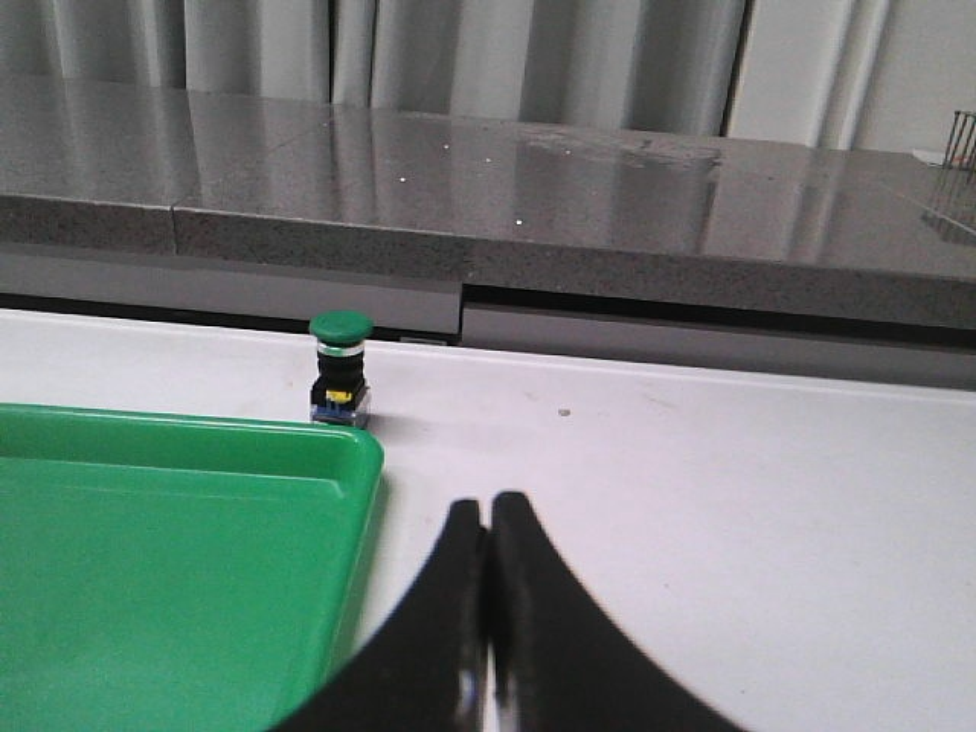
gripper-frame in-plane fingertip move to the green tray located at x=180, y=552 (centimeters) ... left by 15.7, down by 16.1
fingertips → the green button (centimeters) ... 36.4
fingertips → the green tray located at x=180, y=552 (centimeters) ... 31.9
